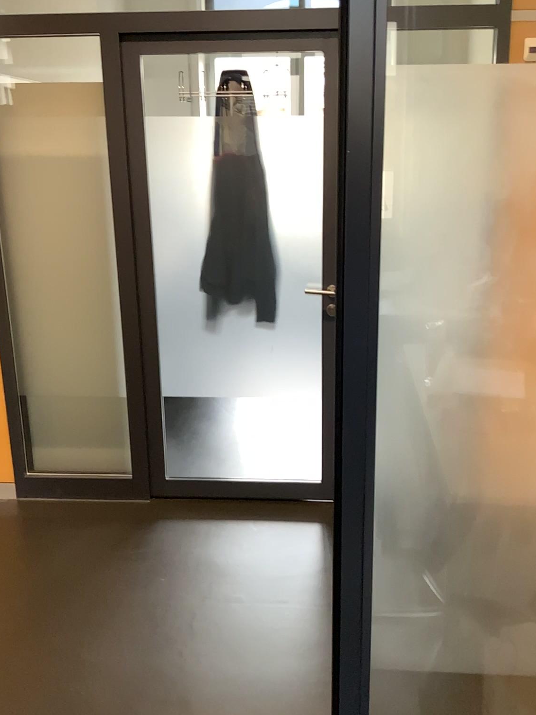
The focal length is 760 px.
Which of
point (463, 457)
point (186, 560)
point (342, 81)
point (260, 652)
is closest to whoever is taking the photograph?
point (342, 81)

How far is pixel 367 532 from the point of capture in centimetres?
156

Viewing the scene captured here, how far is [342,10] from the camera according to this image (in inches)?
50.1

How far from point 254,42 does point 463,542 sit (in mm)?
2271

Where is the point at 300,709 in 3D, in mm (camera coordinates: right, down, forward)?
(96, 1053, 2246)

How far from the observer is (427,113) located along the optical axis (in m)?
1.34

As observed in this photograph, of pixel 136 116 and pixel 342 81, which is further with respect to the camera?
pixel 136 116

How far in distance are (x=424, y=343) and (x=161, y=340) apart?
84.3 inches

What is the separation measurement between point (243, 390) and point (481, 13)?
1.84 metres

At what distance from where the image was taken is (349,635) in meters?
1.59

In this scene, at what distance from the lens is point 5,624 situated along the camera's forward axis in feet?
8.77

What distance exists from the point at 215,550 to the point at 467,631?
67.4 inches

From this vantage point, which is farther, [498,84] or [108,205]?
[108,205]

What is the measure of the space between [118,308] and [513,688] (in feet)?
7.42

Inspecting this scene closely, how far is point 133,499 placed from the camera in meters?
3.63

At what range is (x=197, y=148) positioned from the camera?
127 inches

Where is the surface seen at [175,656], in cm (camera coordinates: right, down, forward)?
(-30, 98, 248)

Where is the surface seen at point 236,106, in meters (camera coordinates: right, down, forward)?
(-0.13, -1.05, 3.17)

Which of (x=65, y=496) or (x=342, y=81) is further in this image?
(x=65, y=496)

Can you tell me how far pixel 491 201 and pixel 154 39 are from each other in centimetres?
219

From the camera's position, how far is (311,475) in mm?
3641

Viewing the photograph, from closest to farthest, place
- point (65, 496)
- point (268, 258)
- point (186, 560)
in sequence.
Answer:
point (186, 560)
point (268, 258)
point (65, 496)

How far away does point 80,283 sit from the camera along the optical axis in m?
3.51
